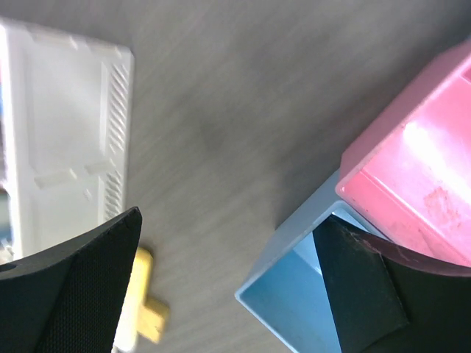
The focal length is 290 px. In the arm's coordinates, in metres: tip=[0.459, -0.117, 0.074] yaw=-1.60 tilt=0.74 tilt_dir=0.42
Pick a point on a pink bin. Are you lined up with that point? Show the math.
Pink bin: pixel (406, 168)
Spot straight below the gripper: (260, 187)
Offset right in the image ≈ 0.084 m
Offset up in the image ≈ 0.022 m
Image right, in the arm's axes = (cos(yaw), sin(yaw)) = (cos(-1.60), sin(-1.60)) = (-0.029, -1.000)
Image up, in the arm's axes = (-sin(yaw), cos(yaw)) = (1.000, -0.029)
Move = offset right · image right + offset up · image up = 0.084 · (-0.029, -1.000) + 0.022 · (1.000, -0.029) = (0.020, -0.085) m
New position = tip + move = (0.459, -0.117) + (0.020, -0.085) = (0.479, -0.202) m
Length of the move = √(0.020² + (-0.085)²) = 0.087 m
Lined up (within 0.02 m)? 0.087 ≥ 0.02, so no
